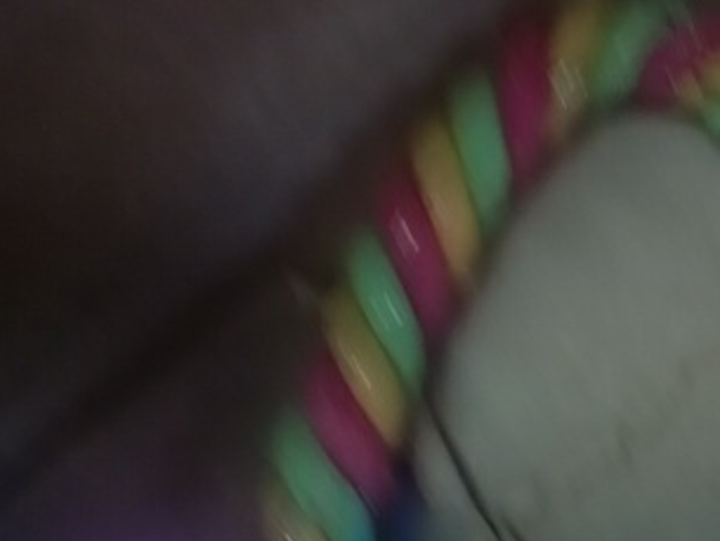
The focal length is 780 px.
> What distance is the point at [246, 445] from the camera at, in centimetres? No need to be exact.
13 cm.
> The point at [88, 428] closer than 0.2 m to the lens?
Yes.
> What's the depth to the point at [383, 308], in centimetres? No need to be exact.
12 cm.
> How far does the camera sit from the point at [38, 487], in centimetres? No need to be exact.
14 cm.
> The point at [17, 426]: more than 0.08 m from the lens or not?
Yes.
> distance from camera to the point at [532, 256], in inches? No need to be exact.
5 in.
